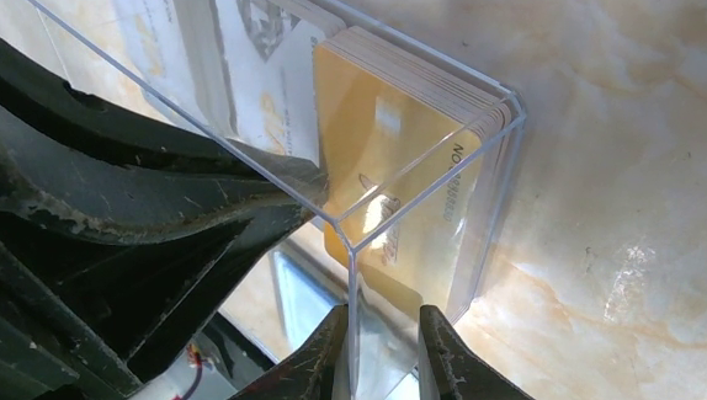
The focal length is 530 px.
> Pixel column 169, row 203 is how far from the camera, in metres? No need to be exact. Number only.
0.12
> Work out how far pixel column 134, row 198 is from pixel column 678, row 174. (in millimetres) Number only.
111
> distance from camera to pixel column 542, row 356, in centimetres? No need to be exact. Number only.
17
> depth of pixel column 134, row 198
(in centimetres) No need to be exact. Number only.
11
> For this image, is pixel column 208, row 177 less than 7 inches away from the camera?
yes
